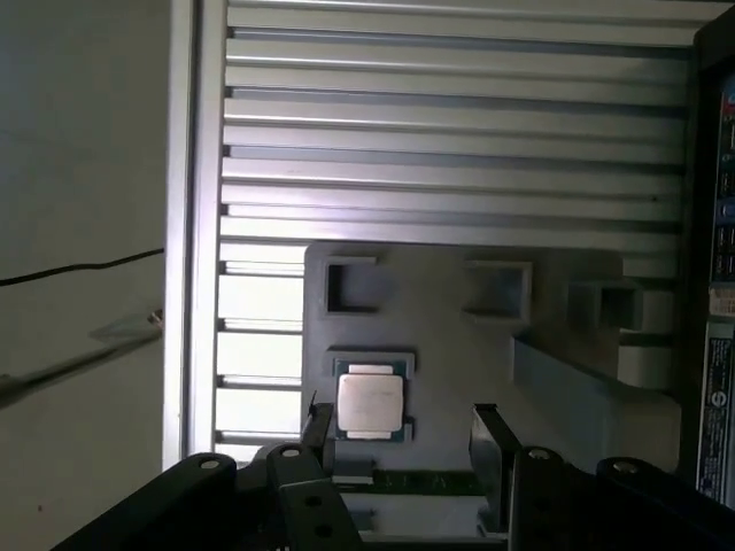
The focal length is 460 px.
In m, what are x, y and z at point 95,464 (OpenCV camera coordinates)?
(-0.700, 0.471, 1.152)

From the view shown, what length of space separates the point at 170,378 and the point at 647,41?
400 millimetres

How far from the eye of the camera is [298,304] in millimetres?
314

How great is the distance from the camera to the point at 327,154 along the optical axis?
310 mm

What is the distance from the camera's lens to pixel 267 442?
0.318 meters

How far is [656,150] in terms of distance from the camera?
0.310 meters

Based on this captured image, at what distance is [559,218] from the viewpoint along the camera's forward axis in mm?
312

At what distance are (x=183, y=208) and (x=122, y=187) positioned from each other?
3.153ft

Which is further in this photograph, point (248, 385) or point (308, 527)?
point (248, 385)

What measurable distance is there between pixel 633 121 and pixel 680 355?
16.5 cm

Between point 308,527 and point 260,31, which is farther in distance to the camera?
point 260,31

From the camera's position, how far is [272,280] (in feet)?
1.026

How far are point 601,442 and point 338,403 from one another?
0.530ft

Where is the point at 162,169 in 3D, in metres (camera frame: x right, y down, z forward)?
(-0.511, -0.277, 1.118)

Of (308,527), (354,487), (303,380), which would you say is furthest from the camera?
(303,380)

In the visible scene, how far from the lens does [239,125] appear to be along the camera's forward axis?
0.307 m

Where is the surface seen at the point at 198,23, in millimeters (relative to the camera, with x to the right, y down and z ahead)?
(-117, -177, 308)

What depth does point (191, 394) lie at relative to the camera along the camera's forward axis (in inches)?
12.53

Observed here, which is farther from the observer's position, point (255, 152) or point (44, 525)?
point (44, 525)

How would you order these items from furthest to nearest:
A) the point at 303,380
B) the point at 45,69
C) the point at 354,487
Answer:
the point at 45,69 → the point at 303,380 → the point at 354,487

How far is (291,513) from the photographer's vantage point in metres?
0.086

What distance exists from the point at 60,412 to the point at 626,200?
4.356 feet

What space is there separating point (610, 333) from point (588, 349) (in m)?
0.019
